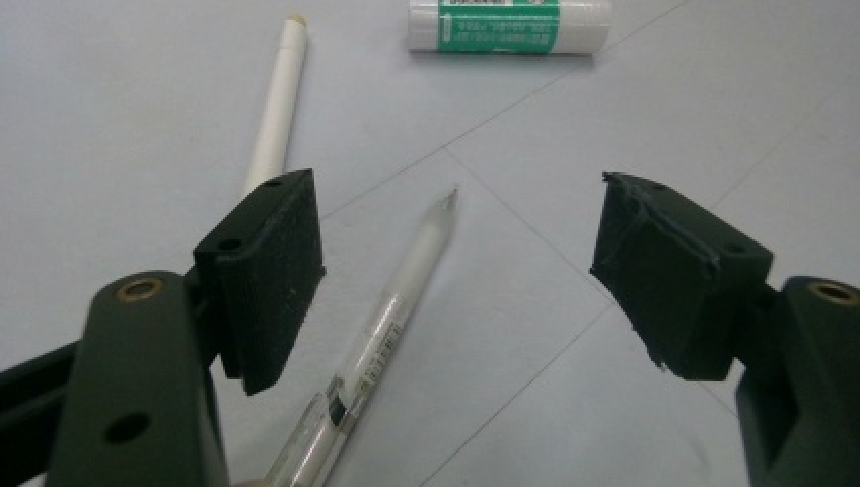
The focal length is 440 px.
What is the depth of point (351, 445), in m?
0.13
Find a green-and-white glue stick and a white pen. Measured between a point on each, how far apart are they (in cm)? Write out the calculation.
Green-and-white glue stick: pixel (512, 25), depth ≈ 20.5 cm
White pen: pixel (276, 108), depth ≈ 18.7 cm
Offset across the image ≈ 11.3 cm
Depth offset = 20.5 − 18.7 = 1.8 cm
Total distance = √(offset across the image² + depth offset²) = √(11.3² + 1.8²) = 11.4 cm
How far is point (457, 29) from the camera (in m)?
0.21
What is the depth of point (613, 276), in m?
0.10
